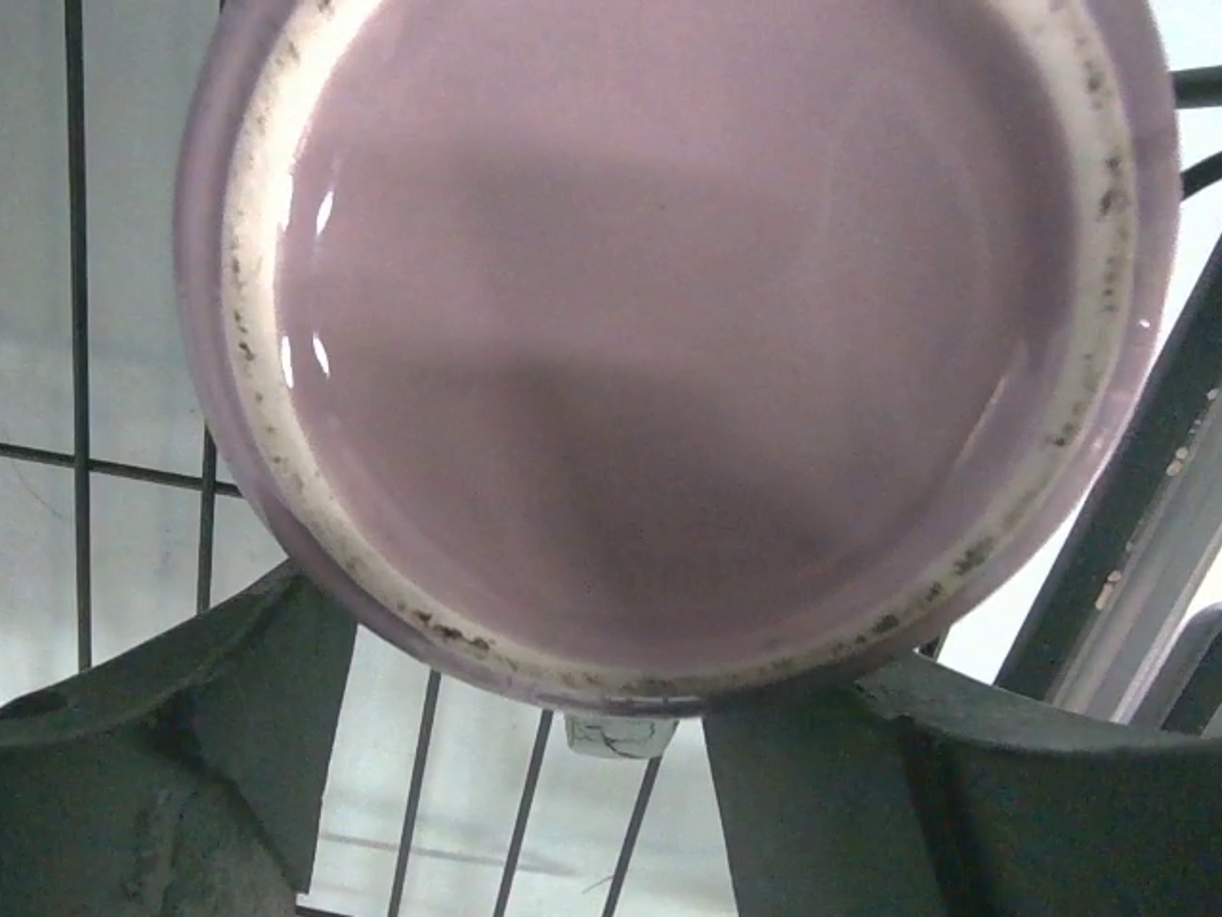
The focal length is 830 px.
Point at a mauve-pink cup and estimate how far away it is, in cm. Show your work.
Pixel: (667, 308)
Opposite edges: (193, 379), (1144, 379)
Apparent size = 1144 - 193 = 951 px
Actual size: about 8.2 cm
Depth = focal length * actual size / apparent size = 830 * 8.2 / 951 = 7.2 cm
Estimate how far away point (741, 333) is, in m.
0.075
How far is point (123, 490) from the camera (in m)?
0.178
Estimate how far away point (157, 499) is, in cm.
17.8
